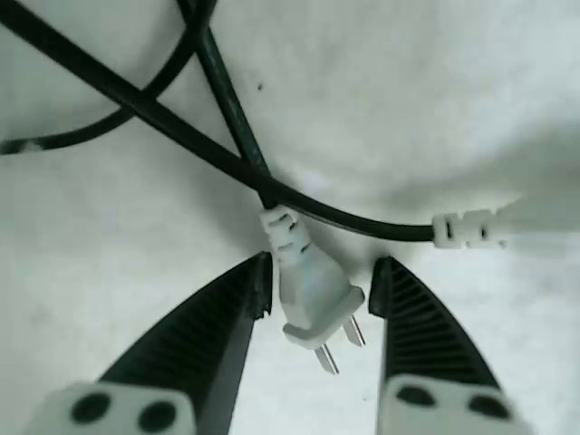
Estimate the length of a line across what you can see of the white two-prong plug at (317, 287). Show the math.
Real size: about 2.0 cm
Edge pixels: (279, 295), (349, 281)
Size in pixels = sqrt((349 - 279)^2 + (295 - 281)^2) = 71 px
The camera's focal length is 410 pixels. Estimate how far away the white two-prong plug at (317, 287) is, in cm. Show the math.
Distance = focal length * real size / size in pixels = 410 * 2.0 / 71 = 11.5 cm
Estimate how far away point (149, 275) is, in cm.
12.8
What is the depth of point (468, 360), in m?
0.09
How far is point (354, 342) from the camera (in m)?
0.13
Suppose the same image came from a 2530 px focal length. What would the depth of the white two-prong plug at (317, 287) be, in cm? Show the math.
Distance = focal length * real size / size in pixels = 2530 * 2.0 / 71 = 71.3 cm
